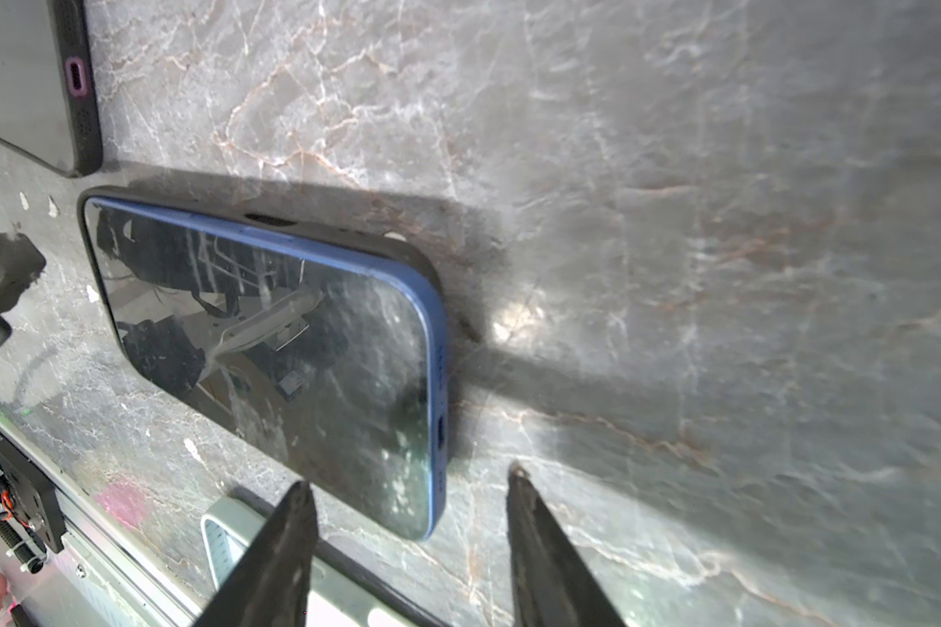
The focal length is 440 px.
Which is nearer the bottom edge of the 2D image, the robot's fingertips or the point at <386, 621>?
The point at <386, 621>

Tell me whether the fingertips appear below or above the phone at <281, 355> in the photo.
Below

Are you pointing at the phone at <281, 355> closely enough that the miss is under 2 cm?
No

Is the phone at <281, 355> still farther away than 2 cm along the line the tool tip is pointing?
Yes

